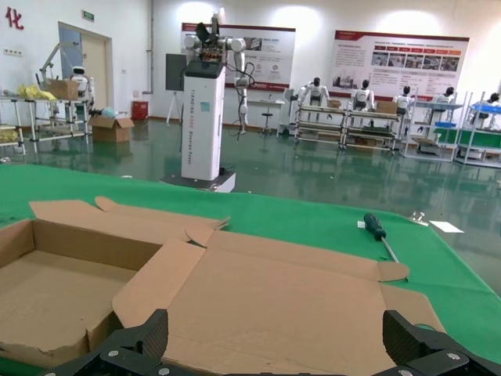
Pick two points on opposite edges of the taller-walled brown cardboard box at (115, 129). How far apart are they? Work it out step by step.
Actual size ~ 59.9 cm
Edge pixels: (93, 128), (130, 131)
Size in the image = sqrt((130 - 93)**2 + (131 - 128)**2) = 37 px
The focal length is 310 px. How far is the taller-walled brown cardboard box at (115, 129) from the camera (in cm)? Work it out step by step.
Distance = focal length * actual size / size in the image = 310 * 59.9 / 37 = 501.9 cm
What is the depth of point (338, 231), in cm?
67.0
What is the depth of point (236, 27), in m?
6.164
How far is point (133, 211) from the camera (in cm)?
67.2
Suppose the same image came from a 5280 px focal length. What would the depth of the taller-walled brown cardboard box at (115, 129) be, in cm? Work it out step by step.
Distance = focal length * actual size / size in the image = 5280 * 59.9 / 37 = 8547.9 cm
